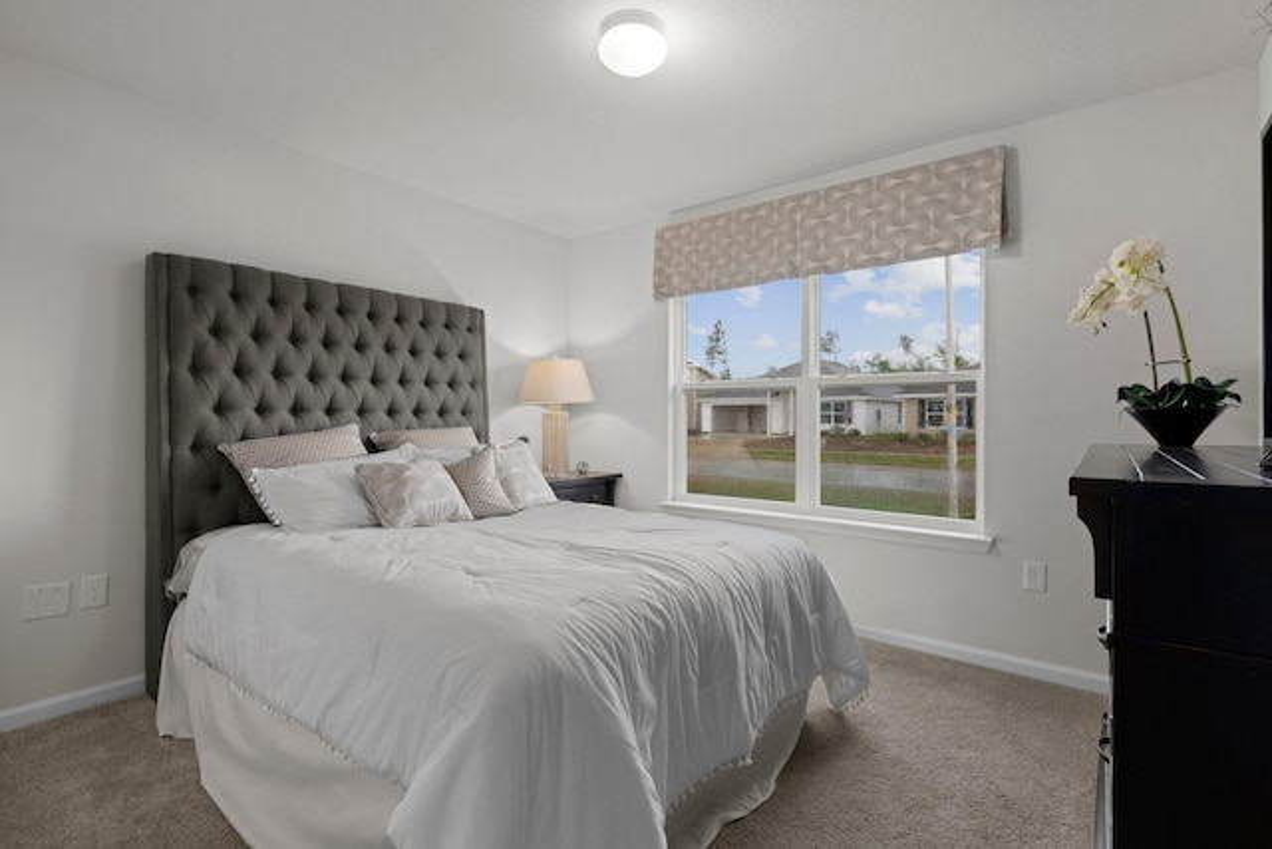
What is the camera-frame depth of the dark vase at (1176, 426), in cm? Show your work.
Edge pixels: (1126, 412), (1226, 408)
Physical size across the view ≈ 25.9 cm
Apparent size = √((1226 − 1126)² + (412 − 408)²) = 100 px
Focal length ≈ 630 px
Distance from the camera = focal length × physical size / apparent size = 630 × 25.9 / 100 = 163.2 cm
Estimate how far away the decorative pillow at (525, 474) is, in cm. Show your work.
Edge pixels: (506, 442), (538, 506)
Physical size across the view ≈ 33.6 cm
Apparent size = √((538 − 506)² + (506 − 442)²) = 72 px
Distance from the camera = focal length × physical size / apparent size = 630 × 33.6 / 72 = 294.0 cm
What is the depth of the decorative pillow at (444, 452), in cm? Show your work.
Edge pixels: (397, 449), (472, 451)
Physical size across the view ≈ 34.3 cm
Apparent size = √((472 − 397)² + (451 − 449)²) = 75 px
Distance from the camera = focal length × physical size / apparent size = 630 × 34.3 / 75 = 288.1 cm
